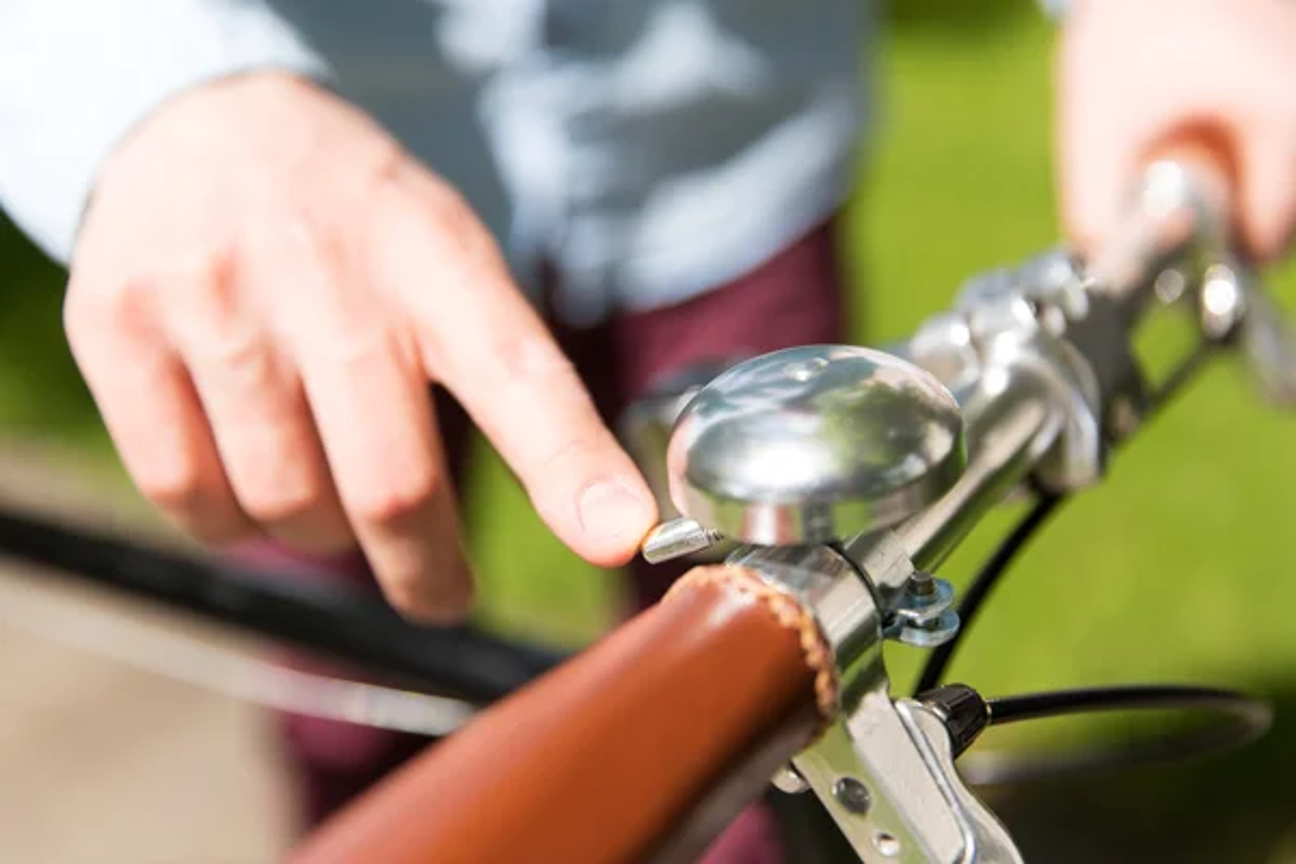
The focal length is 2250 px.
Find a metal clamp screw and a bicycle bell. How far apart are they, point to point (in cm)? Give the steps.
Metal clamp screw: at (923, 612), depth ~ 43.7 cm
Bicycle bell: at (815, 446), depth ~ 41.6 cm
Offset in the image plane ~ 3.9 cm
Depth offset = 43.7 - 41.6 = 2.1 cm
Total distance = sqrt(offset in the image plane**2 + depth offset**2) = sqrt(3.9**2 + 2.1**2) = 4.4 cm
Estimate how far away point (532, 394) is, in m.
0.48
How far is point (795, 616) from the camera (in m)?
0.41
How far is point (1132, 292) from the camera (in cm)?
59.9
